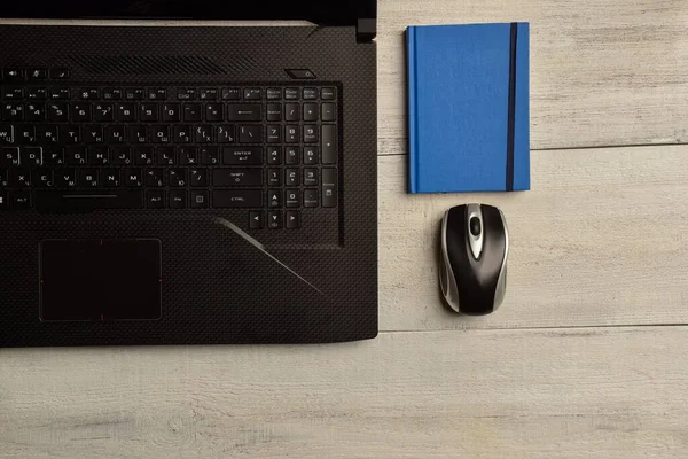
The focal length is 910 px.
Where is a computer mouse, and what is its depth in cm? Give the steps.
Pixel: (474, 258)
Edge pixels: (473, 314), (475, 204)
Size in the image = √((475 - 473)² + (314 - 204)²) = 110 px
True size ≈ 9.4 cm
Depth = focal length · true size / size in the image = 910 · 9.4 / 110 = 77.8 cm
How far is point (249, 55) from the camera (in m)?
0.791
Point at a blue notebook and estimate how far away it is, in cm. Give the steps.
Pixel: (469, 108)
Edge pixels: (469, 24), (469, 191)
Size in the image = 191 - 24 = 167 px
True size ≈ 14.7 cm
Depth = focal length · true size / size in the image = 910 · 14.7 / 167 = 80.1 cm
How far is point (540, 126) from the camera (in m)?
0.810
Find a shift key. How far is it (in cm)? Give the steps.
Pixel: (237, 177)
Edge pixels: (212, 178), (262, 177)
Size in the image = √((262 - 212)² + (178 - 177)²) = 50 px
True size ≈ 4.3 cm
Depth = focal length · true size / size in the image = 910 · 4.3 / 50 = 78.3 cm
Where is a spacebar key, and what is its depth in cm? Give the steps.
Pixel: (86, 201)
Edge pixels: (36, 203), (142, 200)
Size in the image = √((142 - 36)² + (203 - 200)²) = 106 px
True size ≈ 9.2 cm
Depth = focal length · true size / size in the image = 910 · 9.2 / 106 = 79.0 cm
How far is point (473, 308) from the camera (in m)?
0.779
